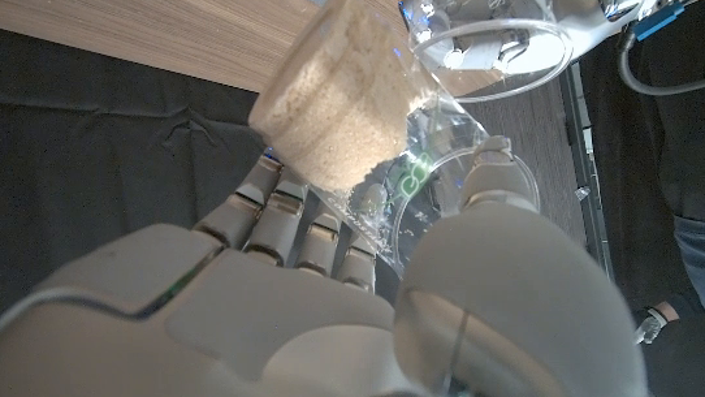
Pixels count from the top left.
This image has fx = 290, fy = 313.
the spot at x=340, y=137 depth from viewpoint:
10 cm.
farther from camera (the spot at x=91, y=242 vs the spot at x=641, y=289):
The spot at x=641, y=289.
shallower of the spot at x=66, y=259 and the spot at x=613, y=4:
The spot at x=613, y=4.
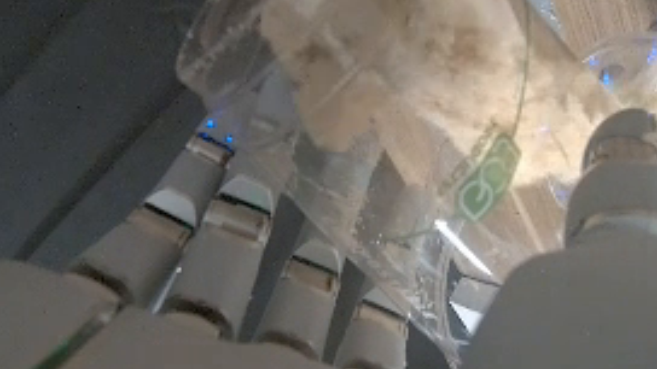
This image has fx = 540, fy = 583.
the spot at x=595, y=13 depth from viewpoint:
37 cm.
farther from camera (the spot at x=532, y=182 vs the spot at x=100, y=182):
The spot at x=100, y=182.
shallower of the spot at x=3, y=225 and the spot at x=300, y=157:
The spot at x=300, y=157.
